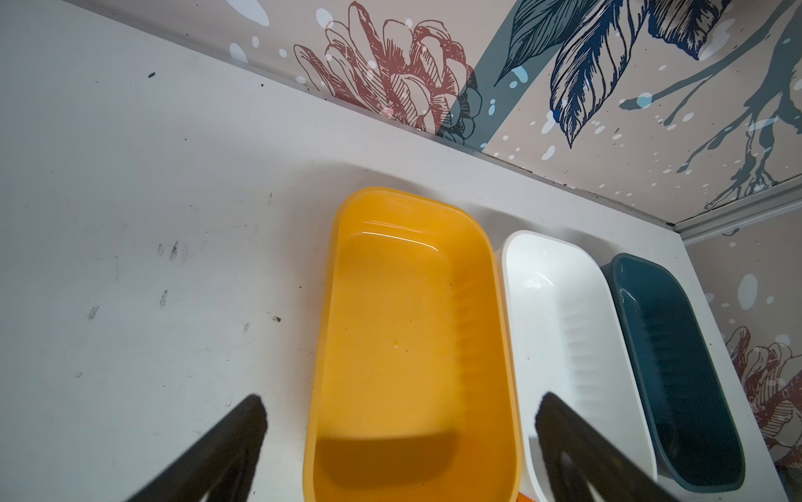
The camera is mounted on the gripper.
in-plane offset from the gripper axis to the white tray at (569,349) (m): 0.214 to the right, 0.181 down
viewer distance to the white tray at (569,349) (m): 0.354
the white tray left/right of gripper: right
